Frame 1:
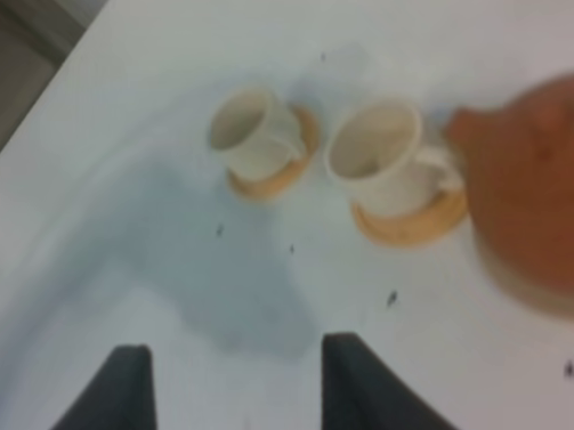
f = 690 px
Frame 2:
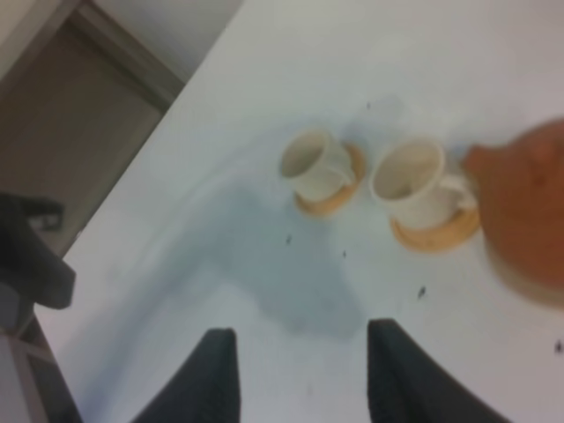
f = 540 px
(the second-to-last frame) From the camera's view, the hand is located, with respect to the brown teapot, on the left.
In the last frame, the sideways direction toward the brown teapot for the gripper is right.
